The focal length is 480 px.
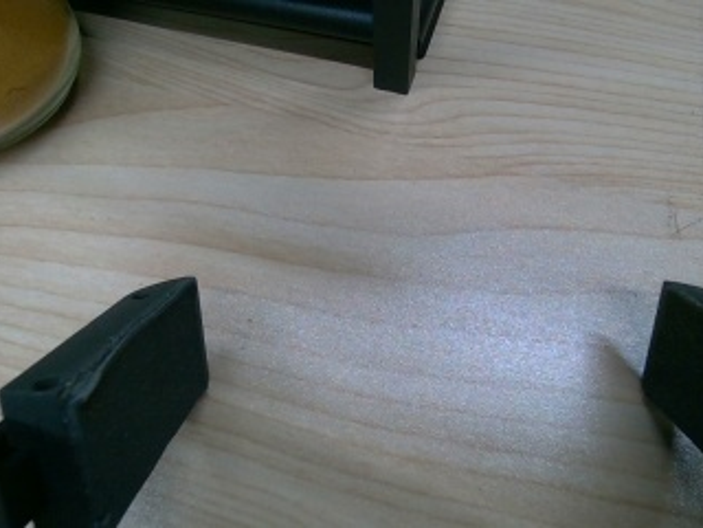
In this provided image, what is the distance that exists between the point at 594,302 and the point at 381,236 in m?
0.046

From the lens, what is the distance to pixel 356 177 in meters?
0.112

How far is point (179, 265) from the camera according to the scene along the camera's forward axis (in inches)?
4.14

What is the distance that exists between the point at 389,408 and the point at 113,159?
90mm

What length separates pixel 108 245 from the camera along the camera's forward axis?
11.0cm

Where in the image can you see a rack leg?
[396, 45]

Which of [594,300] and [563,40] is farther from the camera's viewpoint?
[563,40]

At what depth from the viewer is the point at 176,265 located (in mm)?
105

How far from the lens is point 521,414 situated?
0.284 ft

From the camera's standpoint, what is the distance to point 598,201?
0.104 m

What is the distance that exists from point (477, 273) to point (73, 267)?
0.088m

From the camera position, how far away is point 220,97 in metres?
0.126

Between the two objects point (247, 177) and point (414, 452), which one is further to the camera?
point (247, 177)

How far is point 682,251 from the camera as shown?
9.7 cm

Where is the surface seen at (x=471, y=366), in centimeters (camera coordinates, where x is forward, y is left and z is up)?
(9.1, -2.3, -2.0)

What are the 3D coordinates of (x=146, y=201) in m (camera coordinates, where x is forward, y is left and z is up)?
(0.114, 0.048, 0.015)

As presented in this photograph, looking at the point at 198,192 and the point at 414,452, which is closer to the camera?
the point at 414,452

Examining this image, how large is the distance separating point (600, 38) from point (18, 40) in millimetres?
144
